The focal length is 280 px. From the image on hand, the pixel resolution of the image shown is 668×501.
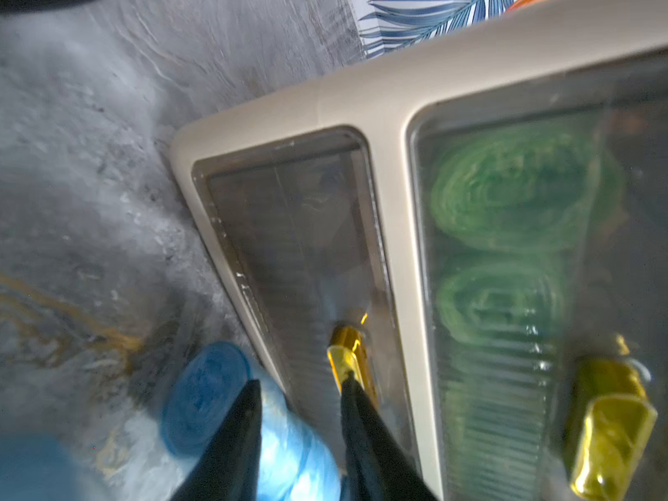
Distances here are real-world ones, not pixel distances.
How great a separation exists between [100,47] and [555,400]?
0.584 feet

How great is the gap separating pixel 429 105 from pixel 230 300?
11.3cm

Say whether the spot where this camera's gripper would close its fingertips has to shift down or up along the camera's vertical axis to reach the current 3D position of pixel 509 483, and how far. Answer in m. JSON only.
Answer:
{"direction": "down", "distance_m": 0.043}

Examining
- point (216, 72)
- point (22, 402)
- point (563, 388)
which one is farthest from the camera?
point (216, 72)

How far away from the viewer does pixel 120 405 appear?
0.284 feet

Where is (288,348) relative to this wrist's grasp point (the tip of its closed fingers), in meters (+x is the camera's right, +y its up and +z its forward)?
(-0.011, 0.005, 0.031)

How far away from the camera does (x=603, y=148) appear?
0.063m

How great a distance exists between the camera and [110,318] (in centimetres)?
8.3

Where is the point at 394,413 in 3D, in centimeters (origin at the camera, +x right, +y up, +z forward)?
(2.4, -6.4, 12.4)

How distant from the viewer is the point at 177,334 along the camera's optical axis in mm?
106

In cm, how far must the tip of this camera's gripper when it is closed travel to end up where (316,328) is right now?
2.5

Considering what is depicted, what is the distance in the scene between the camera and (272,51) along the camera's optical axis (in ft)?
0.547

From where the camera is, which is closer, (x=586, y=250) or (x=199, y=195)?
(x=586, y=250)

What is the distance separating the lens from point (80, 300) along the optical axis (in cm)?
7.6

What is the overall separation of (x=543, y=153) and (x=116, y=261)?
12.1cm

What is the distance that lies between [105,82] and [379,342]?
12.4 cm

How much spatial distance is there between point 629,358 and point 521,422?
0.039 m

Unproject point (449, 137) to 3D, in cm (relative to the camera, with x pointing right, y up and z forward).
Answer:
(2.7, 2.5, 6.9)

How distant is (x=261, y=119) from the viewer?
0.259ft

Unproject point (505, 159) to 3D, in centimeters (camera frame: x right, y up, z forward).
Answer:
(3.9, 2.0, 6.8)

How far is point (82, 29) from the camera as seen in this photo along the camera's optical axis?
74mm

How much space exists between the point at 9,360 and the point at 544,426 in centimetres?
15.9

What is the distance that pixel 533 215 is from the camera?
0.238 feet

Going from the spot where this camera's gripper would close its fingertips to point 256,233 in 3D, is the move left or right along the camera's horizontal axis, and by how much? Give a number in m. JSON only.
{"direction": "left", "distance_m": 0.018}

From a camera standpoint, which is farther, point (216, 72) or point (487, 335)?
point (216, 72)

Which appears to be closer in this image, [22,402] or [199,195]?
[22,402]

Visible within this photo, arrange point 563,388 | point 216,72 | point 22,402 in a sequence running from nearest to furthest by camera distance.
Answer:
point 22,402, point 563,388, point 216,72
